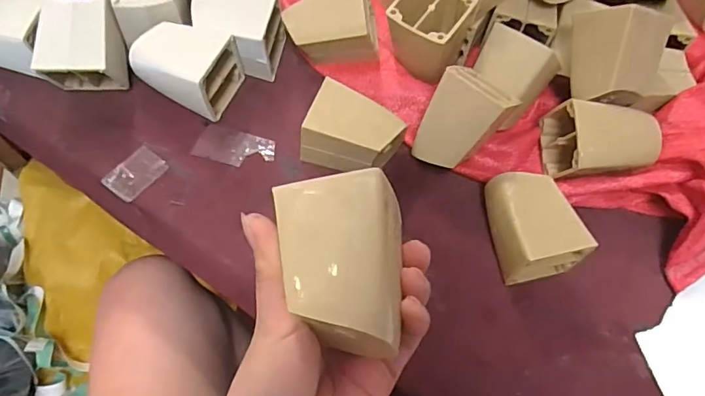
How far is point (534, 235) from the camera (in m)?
0.36
